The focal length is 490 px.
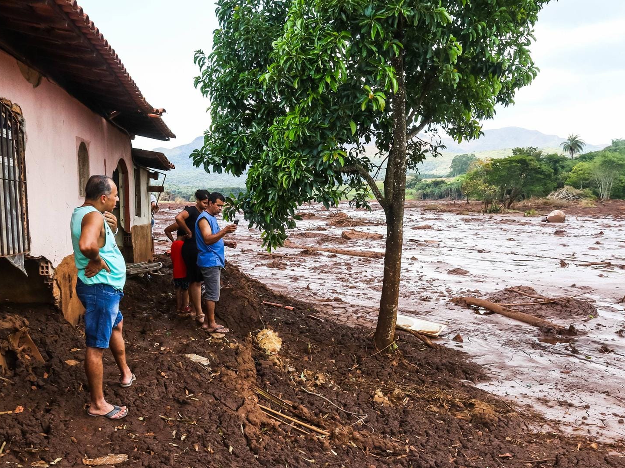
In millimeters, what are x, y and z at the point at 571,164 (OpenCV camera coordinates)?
(30273, -8214, 58309)

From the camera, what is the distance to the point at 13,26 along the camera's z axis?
428 centimetres

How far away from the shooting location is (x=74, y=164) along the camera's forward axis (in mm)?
6422

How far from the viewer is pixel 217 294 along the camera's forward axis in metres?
5.87

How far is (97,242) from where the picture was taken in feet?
10.9

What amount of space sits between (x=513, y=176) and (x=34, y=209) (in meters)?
46.7

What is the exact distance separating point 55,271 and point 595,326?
29.6ft

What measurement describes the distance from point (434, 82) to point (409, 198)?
73.6 meters

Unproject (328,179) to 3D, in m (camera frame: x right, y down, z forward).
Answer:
(0.18, -0.62, 5.51)

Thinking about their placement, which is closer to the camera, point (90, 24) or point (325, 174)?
point (90, 24)

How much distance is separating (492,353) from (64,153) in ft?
22.5

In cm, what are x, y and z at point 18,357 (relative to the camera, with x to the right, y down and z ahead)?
(-245, 103, 395)

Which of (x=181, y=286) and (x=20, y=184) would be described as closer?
(x=20, y=184)

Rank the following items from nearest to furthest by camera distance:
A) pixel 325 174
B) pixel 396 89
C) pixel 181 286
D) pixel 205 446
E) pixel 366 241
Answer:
pixel 205 446
pixel 396 89
pixel 325 174
pixel 181 286
pixel 366 241

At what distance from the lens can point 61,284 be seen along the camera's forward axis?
5.52m

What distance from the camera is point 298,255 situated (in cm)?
1790

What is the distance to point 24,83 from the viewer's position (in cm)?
499

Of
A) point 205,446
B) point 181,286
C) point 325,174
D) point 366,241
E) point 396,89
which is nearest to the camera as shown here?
point 205,446

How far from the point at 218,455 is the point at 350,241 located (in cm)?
1943

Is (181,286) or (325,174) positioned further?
(181,286)

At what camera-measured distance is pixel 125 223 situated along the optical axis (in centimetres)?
980

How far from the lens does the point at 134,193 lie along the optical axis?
1093 cm

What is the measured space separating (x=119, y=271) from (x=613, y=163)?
55.6m
